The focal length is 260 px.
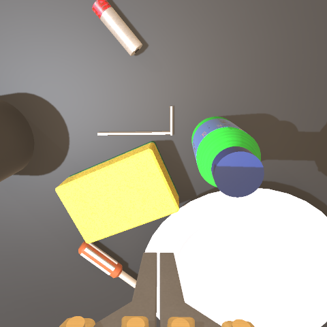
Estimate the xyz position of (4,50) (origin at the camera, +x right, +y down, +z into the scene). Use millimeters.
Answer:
(-153, -109, 240)

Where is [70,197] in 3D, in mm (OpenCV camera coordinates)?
(-90, 32, 243)

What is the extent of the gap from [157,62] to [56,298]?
0.315 meters

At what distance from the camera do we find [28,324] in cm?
34.6

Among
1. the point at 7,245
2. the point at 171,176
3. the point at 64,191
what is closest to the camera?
the point at 64,191

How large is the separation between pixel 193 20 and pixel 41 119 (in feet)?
0.574

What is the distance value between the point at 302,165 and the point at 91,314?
0.315 metres

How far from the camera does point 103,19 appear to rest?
21.7 centimetres

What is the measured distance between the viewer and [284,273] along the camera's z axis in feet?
0.969

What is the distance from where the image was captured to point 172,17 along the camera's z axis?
0.226 m

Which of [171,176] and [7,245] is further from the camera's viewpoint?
[7,245]

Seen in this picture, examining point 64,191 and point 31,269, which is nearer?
point 64,191

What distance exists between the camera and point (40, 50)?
0.782 ft

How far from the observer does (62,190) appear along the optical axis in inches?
9.52

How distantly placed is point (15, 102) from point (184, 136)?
175mm

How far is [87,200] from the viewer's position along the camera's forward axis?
0.243 metres

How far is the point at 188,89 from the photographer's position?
243mm
